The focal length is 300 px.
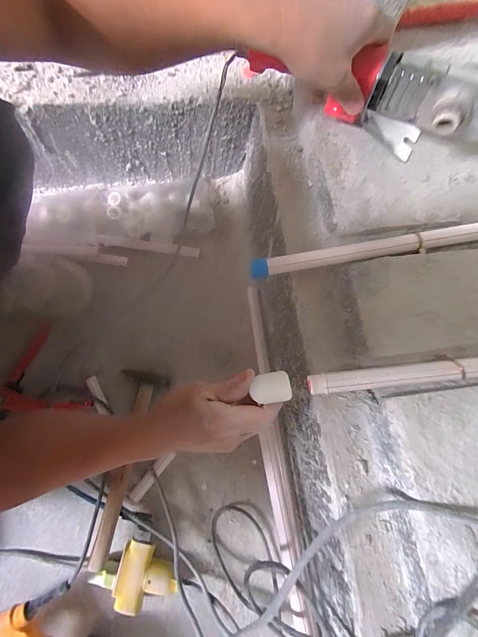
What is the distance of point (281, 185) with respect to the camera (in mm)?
430

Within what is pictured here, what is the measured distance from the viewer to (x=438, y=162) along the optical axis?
1.274 ft

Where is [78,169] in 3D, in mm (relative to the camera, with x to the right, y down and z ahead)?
(-316, -294, 543)

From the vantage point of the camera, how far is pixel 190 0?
231 millimetres

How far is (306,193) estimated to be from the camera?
425 millimetres

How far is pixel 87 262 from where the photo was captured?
58.5 centimetres

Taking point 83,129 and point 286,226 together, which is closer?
point 286,226

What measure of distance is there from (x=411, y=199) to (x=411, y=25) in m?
0.310

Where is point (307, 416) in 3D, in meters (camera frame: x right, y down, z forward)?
(0.084, 0.121, 0.404)

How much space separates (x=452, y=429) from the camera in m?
0.326

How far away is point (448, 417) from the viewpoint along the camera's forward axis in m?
0.327

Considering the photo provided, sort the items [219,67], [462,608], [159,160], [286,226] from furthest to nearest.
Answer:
[159,160]
[219,67]
[286,226]
[462,608]

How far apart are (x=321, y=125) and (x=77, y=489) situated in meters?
0.683

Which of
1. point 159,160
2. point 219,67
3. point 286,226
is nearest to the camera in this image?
point 286,226

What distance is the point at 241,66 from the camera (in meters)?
0.454

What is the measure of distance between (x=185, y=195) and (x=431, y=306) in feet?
1.571

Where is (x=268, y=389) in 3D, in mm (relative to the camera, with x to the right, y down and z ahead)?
(29, 71, 323)

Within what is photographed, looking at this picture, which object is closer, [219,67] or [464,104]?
[464,104]

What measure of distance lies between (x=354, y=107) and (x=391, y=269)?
0.623ft

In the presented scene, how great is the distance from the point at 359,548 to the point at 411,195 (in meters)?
0.396

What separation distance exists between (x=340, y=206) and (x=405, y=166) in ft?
0.328

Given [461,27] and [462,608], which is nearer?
[462,608]

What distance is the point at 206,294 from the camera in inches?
23.78
